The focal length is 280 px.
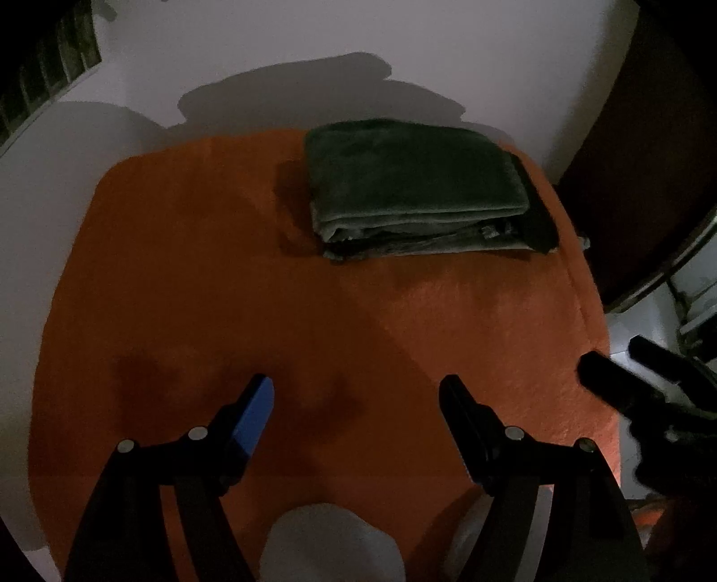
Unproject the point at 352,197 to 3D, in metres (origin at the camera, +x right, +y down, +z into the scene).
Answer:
(-0.006, -0.150, 0.379)

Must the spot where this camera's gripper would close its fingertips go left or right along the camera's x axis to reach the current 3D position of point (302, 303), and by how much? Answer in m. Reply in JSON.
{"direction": "left", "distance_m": 0.085}

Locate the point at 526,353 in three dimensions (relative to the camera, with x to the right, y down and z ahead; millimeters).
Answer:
(292, 91, 407)

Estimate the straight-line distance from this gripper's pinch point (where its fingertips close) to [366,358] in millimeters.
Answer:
271

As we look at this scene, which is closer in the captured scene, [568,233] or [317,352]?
[317,352]

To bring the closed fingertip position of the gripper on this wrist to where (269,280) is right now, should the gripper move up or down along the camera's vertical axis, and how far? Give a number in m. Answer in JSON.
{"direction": "up", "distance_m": 0.070}

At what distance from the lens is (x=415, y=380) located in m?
0.385

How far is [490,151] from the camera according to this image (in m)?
0.397

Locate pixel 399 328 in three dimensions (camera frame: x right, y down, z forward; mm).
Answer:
(65, 42, 419)

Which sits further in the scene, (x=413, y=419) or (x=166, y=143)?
(x=166, y=143)

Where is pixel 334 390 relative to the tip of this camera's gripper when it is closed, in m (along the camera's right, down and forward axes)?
(-0.031, 0.090, 0.244)

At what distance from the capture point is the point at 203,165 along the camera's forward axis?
0.557 m

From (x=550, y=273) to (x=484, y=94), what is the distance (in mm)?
592

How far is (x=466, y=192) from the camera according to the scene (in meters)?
0.380

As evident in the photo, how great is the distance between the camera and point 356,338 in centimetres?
40.9

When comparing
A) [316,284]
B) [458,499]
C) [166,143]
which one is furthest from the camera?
[166,143]

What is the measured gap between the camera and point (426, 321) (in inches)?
16.77

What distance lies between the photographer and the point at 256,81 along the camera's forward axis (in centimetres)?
53.1

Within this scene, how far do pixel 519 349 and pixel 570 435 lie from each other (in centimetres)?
20.2

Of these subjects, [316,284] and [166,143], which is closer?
[316,284]

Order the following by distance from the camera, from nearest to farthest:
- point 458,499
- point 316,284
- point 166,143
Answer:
point 458,499 < point 316,284 < point 166,143

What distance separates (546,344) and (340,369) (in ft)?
1.223

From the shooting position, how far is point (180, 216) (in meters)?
0.488

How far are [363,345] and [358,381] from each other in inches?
2.14

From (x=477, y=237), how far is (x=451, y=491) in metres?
0.425

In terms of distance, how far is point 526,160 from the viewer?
71.3 centimetres

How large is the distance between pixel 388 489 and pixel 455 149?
54.7 centimetres
